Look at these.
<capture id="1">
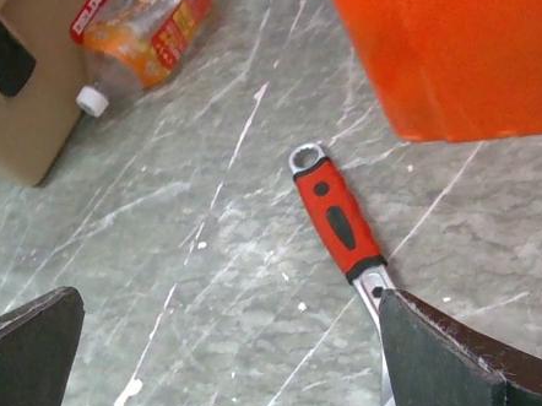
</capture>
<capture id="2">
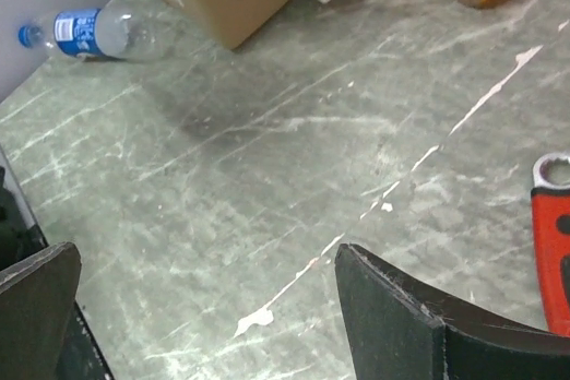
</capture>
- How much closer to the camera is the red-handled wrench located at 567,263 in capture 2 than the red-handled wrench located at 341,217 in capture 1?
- 10.4 centimeters
